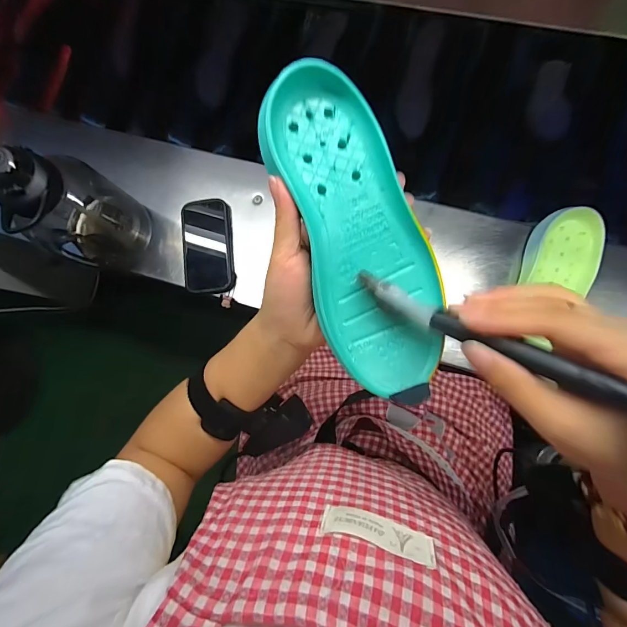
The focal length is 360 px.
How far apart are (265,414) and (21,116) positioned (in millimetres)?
884

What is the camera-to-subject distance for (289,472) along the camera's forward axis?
11.20 inches

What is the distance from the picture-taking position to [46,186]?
0.433 meters

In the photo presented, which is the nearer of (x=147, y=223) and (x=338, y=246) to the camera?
(x=338, y=246)

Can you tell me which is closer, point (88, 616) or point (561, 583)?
point (88, 616)

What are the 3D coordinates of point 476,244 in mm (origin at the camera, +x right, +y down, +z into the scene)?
(256, -109, 566)

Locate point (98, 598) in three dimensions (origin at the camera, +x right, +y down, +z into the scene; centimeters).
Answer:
(-10.2, 13.5, 17.3)

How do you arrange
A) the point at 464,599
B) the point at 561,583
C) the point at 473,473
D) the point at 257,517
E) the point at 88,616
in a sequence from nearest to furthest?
1. the point at 88,616
2. the point at 464,599
3. the point at 257,517
4. the point at 473,473
5. the point at 561,583

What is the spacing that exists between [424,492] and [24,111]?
1019mm

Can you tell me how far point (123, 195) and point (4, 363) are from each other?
1623 mm

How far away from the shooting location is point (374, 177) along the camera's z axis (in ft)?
0.765

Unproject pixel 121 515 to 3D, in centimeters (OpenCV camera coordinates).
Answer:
(-11.8, 12.4, 22.3)

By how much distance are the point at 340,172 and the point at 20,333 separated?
1992 millimetres

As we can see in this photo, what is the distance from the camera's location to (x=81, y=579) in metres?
0.178

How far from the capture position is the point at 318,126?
22.9 centimetres

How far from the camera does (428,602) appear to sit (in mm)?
182

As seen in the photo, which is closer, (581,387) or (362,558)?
(581,387)

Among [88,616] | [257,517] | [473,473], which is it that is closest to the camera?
[88,616]

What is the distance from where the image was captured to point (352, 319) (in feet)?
0.798

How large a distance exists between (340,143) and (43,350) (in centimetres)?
195.7

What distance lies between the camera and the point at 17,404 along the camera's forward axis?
67.68 inches

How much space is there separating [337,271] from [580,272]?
0.450m

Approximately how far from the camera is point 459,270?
0.566 metres
